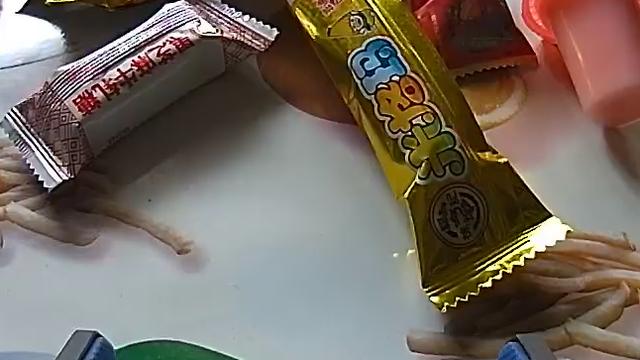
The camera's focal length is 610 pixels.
- Check whether the width of the white-red packet at (193, 39) is under 50 mm.
- yes
- Could you tell me how far apart the white-red packet at (193, 39) and the pink jelly cup at (589, 3) really are?
- 112 mm
